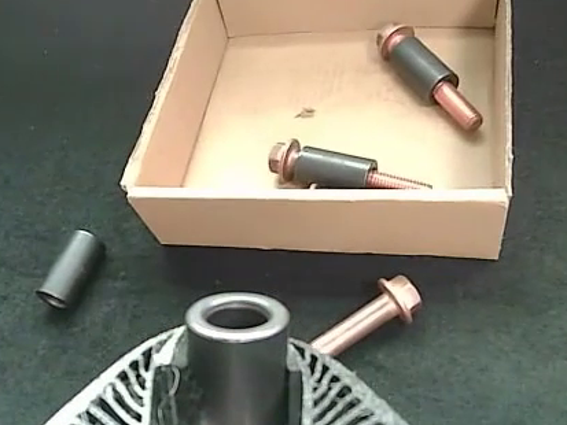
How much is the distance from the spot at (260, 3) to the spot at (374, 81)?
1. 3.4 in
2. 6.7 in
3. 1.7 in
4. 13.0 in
1.
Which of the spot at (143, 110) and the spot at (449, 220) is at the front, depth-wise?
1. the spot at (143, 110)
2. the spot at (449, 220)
2.
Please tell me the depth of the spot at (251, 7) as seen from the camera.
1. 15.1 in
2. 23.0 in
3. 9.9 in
1.
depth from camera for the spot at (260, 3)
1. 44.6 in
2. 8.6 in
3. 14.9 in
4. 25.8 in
3.
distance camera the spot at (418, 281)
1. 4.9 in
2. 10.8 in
2.
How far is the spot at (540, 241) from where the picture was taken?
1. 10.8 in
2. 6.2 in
1.
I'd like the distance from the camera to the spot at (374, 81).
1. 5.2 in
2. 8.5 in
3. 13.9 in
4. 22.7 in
3.
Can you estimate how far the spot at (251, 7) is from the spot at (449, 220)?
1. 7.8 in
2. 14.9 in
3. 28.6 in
1.
